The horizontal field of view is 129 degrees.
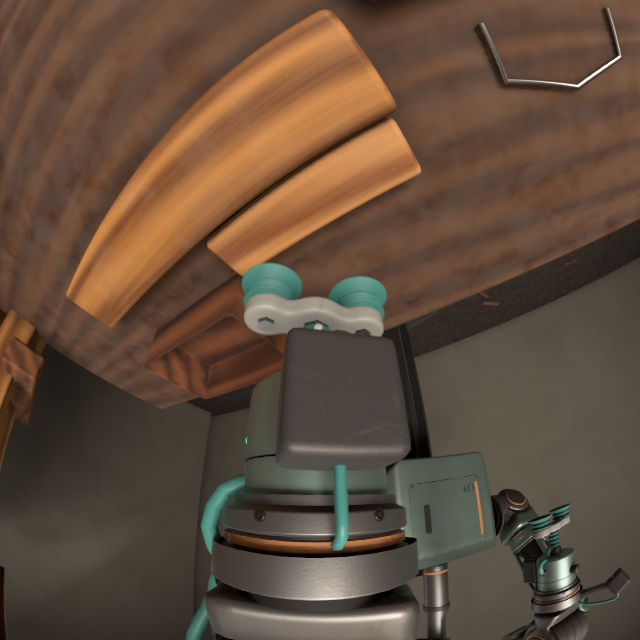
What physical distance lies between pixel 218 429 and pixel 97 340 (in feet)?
8.67

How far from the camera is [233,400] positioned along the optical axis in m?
2.53

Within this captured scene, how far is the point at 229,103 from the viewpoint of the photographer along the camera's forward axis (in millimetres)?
160

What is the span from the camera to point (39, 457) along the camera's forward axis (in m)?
1.16

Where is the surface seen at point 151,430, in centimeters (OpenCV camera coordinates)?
(-154.6, 101.4, 214.7)

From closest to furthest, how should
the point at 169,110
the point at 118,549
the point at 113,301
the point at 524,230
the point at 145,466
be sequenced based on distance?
the point at 169,110, the point at 524,230, the point at 113,301, the point at 118,549, the point at 145,466

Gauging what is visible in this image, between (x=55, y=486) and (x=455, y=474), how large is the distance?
251.1 centimetres

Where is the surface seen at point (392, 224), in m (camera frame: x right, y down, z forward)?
(0.076, -0.100, 0.280)

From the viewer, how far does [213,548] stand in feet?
0.20

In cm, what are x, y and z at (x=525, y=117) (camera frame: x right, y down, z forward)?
(19.6, -19.3, 17.0)

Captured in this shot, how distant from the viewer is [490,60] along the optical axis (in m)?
0.14

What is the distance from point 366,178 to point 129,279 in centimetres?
29.2

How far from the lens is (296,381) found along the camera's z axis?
0.07 m

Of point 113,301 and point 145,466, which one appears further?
point 145,466

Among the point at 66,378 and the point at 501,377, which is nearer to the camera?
the point at 501,377

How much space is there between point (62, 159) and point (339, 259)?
13.88 inches

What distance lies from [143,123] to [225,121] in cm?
9.6

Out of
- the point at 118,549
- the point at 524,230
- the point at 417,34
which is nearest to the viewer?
the point at 417,34

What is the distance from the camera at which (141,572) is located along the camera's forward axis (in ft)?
4.40

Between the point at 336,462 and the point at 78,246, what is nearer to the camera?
the point at 336,462

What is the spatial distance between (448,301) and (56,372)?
261.5 cm

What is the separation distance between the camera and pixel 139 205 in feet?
0.72

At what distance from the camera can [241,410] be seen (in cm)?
270.3
